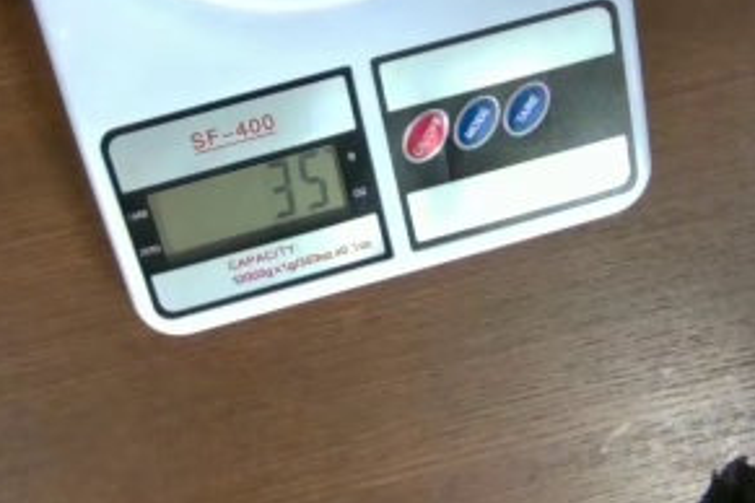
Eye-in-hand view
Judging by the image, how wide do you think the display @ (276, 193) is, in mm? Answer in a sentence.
Measured across, the display @ (276, 193) comes to 18 millimeters.
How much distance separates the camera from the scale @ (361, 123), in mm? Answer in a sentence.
Seen from the camera, the scale @ (361, 123) lies at a depth of 227 millimeters.
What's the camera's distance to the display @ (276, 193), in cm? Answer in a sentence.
From where the picture was taken, the display @ (276, 193) is about 22.9 centimeters away.
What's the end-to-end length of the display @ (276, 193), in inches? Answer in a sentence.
The length of the display @ (276, 193) is about 2.0 inches.
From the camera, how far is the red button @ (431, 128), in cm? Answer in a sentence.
The red button @ (431, 128) lies at roughly 23.0 centimeters from the camera.
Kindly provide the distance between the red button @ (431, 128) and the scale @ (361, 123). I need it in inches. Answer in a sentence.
The actual distance between the red button @ (431, 128) and the scale @ (361, 123) is close to 0.8 inches.
